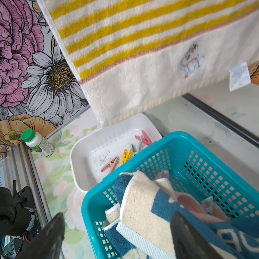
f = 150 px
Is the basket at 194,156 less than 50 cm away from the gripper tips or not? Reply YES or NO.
YES

